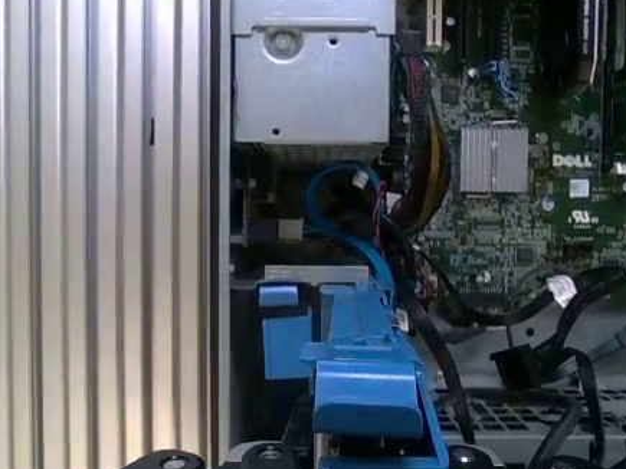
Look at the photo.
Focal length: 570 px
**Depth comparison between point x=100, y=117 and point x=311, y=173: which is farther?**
point x=100, y=117

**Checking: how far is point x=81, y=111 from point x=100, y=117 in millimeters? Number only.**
13

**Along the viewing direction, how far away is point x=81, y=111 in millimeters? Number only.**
391

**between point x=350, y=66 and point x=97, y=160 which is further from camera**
point x=97, y=160

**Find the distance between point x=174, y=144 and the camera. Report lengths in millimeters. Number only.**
395

